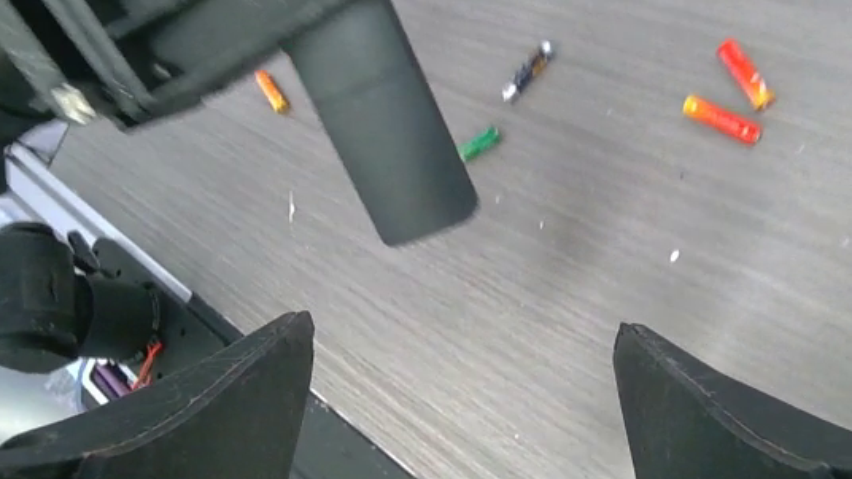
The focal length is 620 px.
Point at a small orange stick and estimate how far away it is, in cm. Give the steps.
Position in the image: (698, 109)
Endpoints: (684, 103), (759, 137)
Apparent size = sqrt((759 - 684)^2 + (137 - 103)^2) = 82 px
Actual size: about 4.3 cm
Depth = focal length * actual size / apparent size = 620 * 4.3 / 82 = 32.5 cm
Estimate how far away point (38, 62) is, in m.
0.18
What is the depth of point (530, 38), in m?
0.40
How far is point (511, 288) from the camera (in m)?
0.38
